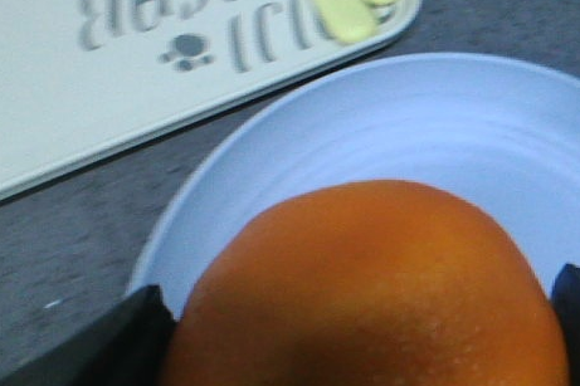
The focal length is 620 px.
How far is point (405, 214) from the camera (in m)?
0.099
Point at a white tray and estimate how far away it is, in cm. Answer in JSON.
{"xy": [88, 18], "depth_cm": 26.8}
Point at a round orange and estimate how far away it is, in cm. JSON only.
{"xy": [381, 292], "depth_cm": 8.8}
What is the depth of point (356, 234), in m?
0.095
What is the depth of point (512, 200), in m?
0.252
